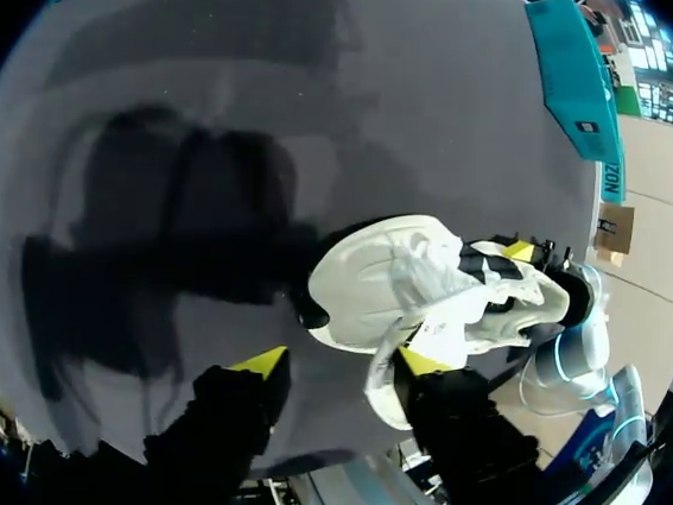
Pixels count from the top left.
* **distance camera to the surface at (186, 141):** 13.7 cm.
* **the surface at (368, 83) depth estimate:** 17.1 cm.
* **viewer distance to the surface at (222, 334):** 18.2 cm.
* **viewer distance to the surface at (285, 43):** 13.8 cm.
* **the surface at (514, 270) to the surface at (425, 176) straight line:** 12.1 cm.
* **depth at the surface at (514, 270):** 18.7 cm.
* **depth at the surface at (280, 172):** 16.8 cm.
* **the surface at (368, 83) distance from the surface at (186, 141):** 14.6 cm.
